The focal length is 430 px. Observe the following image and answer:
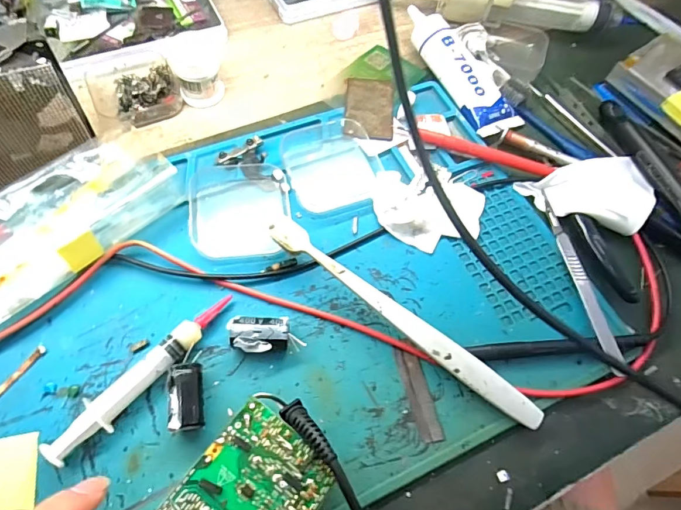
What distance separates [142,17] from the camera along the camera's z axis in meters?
0.362

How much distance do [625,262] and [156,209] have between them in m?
0.310

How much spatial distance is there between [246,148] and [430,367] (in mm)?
192

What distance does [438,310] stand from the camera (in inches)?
10.56

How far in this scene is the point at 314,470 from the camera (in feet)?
0.659

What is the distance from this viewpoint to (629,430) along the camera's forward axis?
24.6 cm

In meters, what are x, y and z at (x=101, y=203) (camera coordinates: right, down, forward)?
(-0.138, -0.030, 0.245)

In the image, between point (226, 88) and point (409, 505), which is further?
point (226, 88)

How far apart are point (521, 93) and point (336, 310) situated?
23.0 cm

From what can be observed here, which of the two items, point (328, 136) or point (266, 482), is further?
point (328, 136)

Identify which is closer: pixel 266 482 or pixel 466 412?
pixel 266 482

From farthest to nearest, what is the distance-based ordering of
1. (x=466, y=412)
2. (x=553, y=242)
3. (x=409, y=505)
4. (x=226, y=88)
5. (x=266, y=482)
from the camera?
1. (x=226, y=88)
2. (x=553, y=242)
3. (x=466, y=412)
4. (x=409, y=505)
5. (x=266, y=482)

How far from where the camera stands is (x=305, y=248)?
0.253m

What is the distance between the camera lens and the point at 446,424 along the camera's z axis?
23.7 centimetres

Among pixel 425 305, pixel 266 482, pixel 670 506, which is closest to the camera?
pixel 266 482

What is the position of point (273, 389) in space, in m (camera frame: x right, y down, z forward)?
(-0.038, 0.075, 0.238)

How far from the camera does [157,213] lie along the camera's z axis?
279 millimetres

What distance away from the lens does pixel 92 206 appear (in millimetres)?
243

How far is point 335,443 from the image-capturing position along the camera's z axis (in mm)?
228

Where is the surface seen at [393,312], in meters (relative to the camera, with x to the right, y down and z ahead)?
(0.029, 0.032, 0.245)

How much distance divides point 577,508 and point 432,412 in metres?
0.329

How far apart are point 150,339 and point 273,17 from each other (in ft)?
1.014

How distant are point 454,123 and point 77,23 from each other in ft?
1.064
